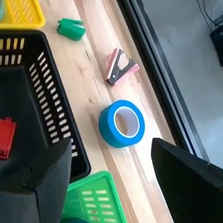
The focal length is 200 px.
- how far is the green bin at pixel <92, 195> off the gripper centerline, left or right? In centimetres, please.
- 1.4 cm to the left
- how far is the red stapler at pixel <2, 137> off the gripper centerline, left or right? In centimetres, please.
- 9.7 cm to the left
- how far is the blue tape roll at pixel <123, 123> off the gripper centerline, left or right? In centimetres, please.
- 3.0 cm to the right
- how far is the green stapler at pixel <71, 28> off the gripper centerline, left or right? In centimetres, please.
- 4.3 cm to the left
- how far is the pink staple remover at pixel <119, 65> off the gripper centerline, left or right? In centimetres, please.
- 2.7 cm to the right
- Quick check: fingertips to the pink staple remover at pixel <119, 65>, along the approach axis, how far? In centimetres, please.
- 21.2 cm
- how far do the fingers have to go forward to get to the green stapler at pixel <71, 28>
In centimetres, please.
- 20.6 cm
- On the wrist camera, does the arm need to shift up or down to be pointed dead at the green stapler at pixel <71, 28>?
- up
